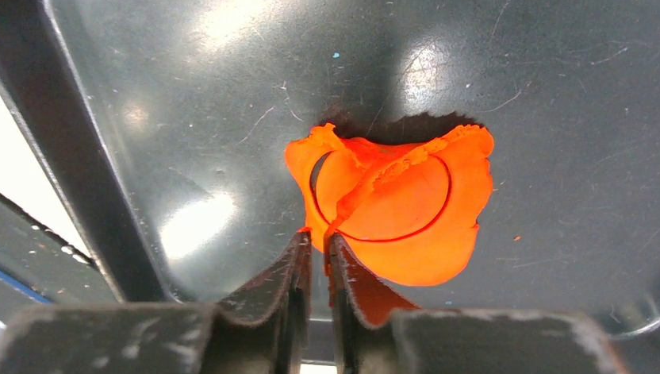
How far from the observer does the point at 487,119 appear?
14.9 centimetres

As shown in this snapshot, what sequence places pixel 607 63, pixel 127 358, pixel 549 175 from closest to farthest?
pixel 127 358 < pixel 607 63 < pixel 549 175

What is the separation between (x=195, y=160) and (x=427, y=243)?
0.425 ft

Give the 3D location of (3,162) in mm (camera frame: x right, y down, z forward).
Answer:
(-182, -14, 188)

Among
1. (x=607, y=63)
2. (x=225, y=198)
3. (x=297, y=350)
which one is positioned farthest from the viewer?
(x=225, y=198)

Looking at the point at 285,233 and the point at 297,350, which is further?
the point at 285,233

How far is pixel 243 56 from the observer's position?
0.474ft

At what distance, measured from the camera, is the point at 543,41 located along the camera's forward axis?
0.131m

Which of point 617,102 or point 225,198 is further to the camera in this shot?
point 225,198

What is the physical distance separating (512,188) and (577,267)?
2.72 inches

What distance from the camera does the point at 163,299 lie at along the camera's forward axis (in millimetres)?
232

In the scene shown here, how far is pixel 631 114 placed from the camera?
14.2cm

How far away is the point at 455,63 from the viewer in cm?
13.8

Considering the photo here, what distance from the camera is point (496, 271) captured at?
0.195m

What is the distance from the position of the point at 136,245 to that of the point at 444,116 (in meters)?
0.188

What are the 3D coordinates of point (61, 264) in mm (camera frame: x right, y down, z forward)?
(-183, 53, 229)

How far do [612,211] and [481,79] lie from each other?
0.099 m

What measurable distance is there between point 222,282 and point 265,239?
0.052 meters

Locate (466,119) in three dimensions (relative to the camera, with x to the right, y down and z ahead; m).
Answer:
(0.059, -0.029, 0.150)

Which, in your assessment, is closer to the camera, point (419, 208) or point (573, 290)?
point (419, 208)

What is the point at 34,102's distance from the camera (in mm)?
147

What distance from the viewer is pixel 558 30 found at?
0.128 meters

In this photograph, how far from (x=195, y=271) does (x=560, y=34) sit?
227 millimetres
